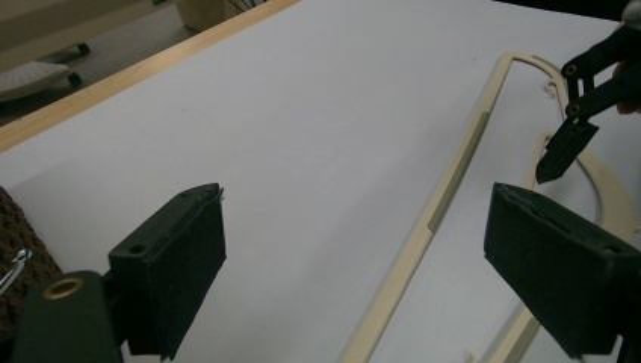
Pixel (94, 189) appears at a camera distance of 0.287m.
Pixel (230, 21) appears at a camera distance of 0.547m.
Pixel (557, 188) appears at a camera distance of 0.253m.
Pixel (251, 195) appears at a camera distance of 0.271m.
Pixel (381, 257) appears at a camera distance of 0.226m.
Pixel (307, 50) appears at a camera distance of 0.425m.
